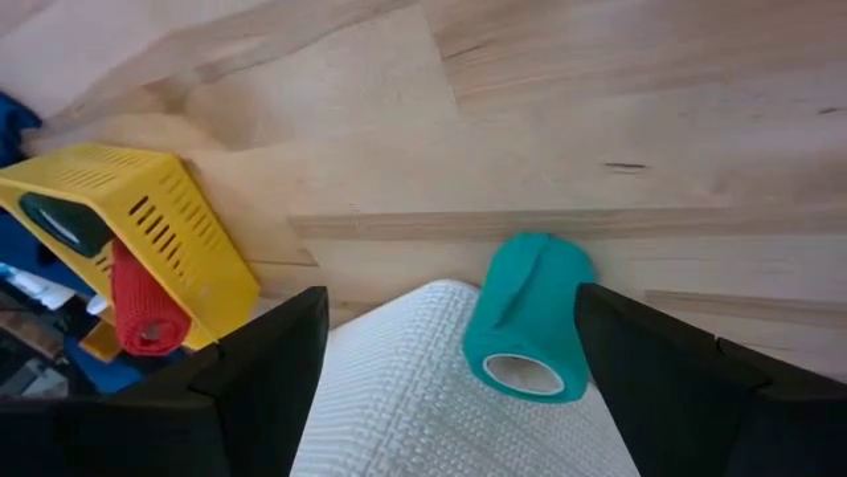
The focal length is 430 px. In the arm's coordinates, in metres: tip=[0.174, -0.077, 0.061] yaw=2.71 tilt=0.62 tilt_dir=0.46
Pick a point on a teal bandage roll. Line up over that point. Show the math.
Teal bandage roll: pixel (530, 316)
Spot straight below the gripper: (534, 151)
Offset right in the picture ~ 0.017 m
Offset up in the picture ~ -0.042 m
Picture right, in the arm's axes = (cos(yaw), sin(yaw)) = (cos(2.71), sin(2.71)) = (-0.908, 0.418)
Picture up, in the arm's axes = (-sin(yaw), cos(yaw)) = (-0.418, -0.908)
Move = offset right * picture right + offset up * picture up = 0.017 * (-0.908, 0.418) + (-0.042) * (-0.418, -0.908) = (0.002, 0.045) m
New position = tip + move = (0.174, -0.077) + (0.002, 0.045) = (0.176, -0.032) m
Distance to move = sqrt(0.002**2 + 0.045**2) = 0.045 m
Lined up before the move (within 0.02 m)? 0.045 >= 0.02, so no
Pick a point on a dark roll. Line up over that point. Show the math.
Dark roll: pixel (60, 224)
Spot straight below the gripper: (534, 151)
Offset right in the picture ~ -0.248 m
Offset up in the picture ~ -0.086 m
Picture right, in the arm's axes = (cos(yaw), sin(yaw)) = (cos(2.71), sin(2.71)) = (-0.908, 0.418)
Picture up, in the arm's axes = (-sin(yaw), cos(yaw)) = (-0.418, -0.908)
Move = offset right * picture right + offset up * picture up = -0.248 * (-0.908, 0.418) + (-0.086) * (-0.418, -0.908) = (0.261, -0.026) m
New position = tip + move = (0.174, -0.077) + (0.261, -0.026) = (0.435, -0.103) m
Distance to move = sqrt(0.261**2 + (-0.026)**2) = 0.262 m
Lined up before the move (within 0.02 m)? 0.262 >= 0.02, so no
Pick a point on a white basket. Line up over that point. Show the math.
White basket: pixel (399, 399)
Spot straight below the gripper: (534, 151)
Offset right in the picture ~ -0.020 m
Offset up in the picture ~ -0.076 m
Picture right, in the arm's axes = (cos(yaw), sin(yaw)) = (cos(2.71), sin(2.71)) = (-0.908, 0.418)
Picture up, in the arm's axes = (-sin(yaw), cos(yaw)) = (-0.418, -0.908)
Move = offset right * picture right + offset up * picture up = -0.020 * (-0.908, 0.418) + (-0.076) * (-0.418, -0.908) = (0.050, 0.061) m
New position = tip + move = (0.174, -0.077) + (0.050, 0.061) = (0.224, -0.016) m
Distance to move = sqrt(0.050**2 + 0.061**2) = 0.079 m
Lined up before the move (within 0.02 m)? 0.079 >= 0.02, so no
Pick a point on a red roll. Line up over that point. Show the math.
Red roll: pixel (143, 312)
Spot straight below the gripper: (534, 151)
Offset right in the picture ~ -0.183 m
Offset up in the picture ~ -0.116 m
Picture right, in the arm's axes = (cos(yaw), sin(yaw)) = (cos(2.71), sin(2.71)) = (-0.908, 0.418)
Picture up, in the arm's axes = (-sin(yaw), cos(yaw)) = (-0.418, -0.908)
Move = offset right * picture right + offset up * picture up = -0.183 * (-0.908, 0.418) + (-0.116) * (-0.418, -0.908) = (0.215, 0.029) m
New position = tip + move = (0.174, -0.077) + (0.215, 0.029) = (0.389, -0.048) m
Distance to move = sqrt(0.215**2 + 0.029**2) = 0.217 m
Lined up before the move (within 0.02 m)? 0.217 >= 0.02, so no
